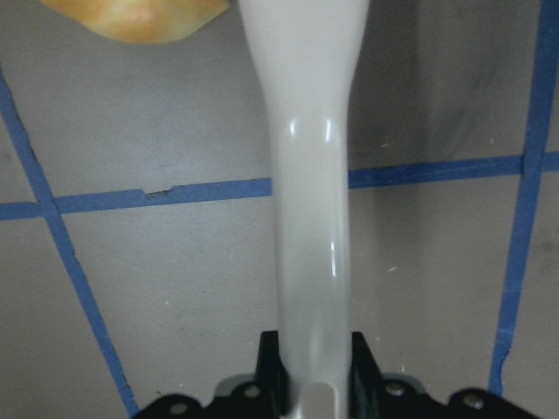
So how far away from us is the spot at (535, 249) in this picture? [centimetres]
21.0 centimetres.
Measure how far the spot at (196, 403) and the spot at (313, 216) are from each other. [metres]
0.060 metres.
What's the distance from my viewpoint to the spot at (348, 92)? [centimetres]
12.1 centimetres.
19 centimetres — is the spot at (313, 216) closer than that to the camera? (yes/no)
Yes.
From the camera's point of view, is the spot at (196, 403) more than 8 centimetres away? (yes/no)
Yes.
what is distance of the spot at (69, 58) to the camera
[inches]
7.2 inches.
